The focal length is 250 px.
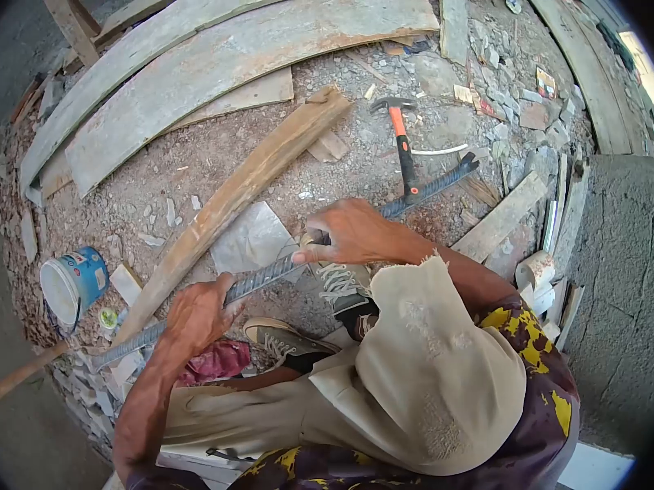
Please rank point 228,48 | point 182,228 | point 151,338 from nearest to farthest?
point 151,338, point 228,48, point 182,228

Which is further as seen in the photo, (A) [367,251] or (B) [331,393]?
(A) [367,251]

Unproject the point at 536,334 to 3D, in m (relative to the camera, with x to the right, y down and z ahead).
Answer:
(0.233, 0.096, 0.192)

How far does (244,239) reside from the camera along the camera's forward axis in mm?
537

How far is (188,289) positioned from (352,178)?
0.367 m

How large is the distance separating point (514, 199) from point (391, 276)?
50.2cm

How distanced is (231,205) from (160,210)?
10.18 inches

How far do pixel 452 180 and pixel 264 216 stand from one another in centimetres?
37.7

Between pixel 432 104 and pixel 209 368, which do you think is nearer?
pixel 432 104

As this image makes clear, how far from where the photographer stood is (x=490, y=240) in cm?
49.2

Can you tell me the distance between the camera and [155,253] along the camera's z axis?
56.1cm

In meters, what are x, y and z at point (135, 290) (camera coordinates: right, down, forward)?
(-0.539, 0.130, 0.550)

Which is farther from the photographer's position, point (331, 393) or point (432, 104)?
point (432, 104)

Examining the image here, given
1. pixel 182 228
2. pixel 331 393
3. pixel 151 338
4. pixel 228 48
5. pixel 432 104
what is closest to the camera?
pixel 331 393

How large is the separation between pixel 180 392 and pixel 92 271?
0.464m

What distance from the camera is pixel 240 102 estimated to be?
423mm

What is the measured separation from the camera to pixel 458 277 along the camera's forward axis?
0.308m

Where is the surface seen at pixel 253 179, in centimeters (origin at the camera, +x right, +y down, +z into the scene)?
(-12.8, -11.7, 42.3)

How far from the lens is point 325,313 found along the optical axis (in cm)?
60.2

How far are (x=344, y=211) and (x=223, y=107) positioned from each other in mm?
348

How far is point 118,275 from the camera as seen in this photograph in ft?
1.755

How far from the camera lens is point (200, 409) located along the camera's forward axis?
0.305 m

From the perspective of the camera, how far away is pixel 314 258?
0.315m
